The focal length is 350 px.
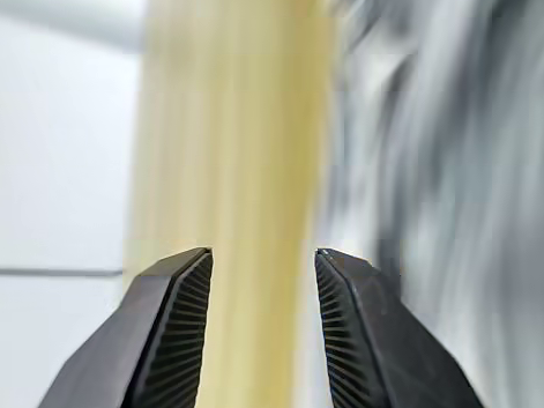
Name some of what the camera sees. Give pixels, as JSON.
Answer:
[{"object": "cloth", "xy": [478, 176]}]

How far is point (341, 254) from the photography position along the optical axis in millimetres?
85

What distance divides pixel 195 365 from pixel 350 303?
3.8cm

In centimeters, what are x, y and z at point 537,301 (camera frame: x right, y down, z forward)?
(8.4, 3.1, 10.8)

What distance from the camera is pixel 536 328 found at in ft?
0.351

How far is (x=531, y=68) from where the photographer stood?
122 millimetres

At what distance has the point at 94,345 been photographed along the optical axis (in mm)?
59

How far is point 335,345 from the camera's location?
0.073 metres

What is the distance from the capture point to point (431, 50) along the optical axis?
15.6 cm

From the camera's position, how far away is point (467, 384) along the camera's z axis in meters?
0.054

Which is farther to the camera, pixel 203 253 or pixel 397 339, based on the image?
pixel 203 253

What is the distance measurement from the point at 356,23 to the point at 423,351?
194mm

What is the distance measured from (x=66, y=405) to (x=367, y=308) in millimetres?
53

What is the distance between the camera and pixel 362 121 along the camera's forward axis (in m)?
0.190

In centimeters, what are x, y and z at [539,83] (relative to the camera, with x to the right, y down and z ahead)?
(8.8, -3.9, 11.9)
